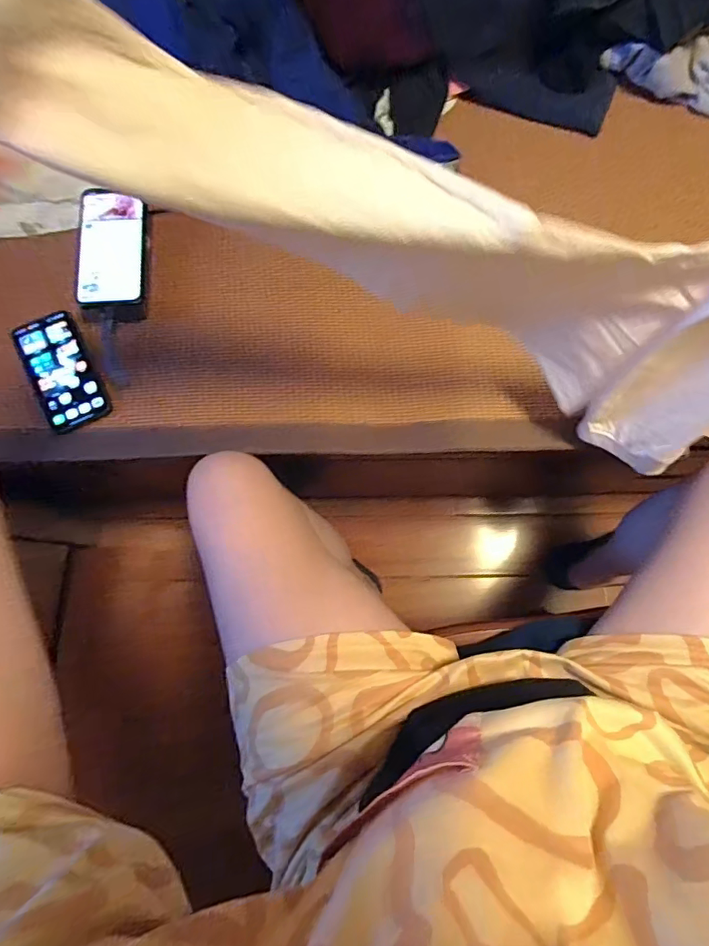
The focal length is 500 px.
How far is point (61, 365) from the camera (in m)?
0.60
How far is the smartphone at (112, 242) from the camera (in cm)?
61.8
